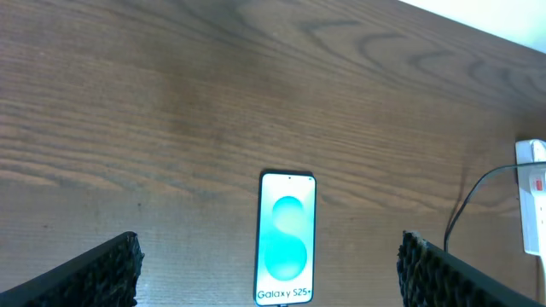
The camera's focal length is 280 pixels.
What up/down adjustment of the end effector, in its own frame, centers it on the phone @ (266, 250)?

17.7 centimeters down.

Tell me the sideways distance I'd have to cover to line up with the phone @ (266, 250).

1.0 centimeters to the left.

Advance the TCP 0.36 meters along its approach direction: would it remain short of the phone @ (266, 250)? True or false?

False.

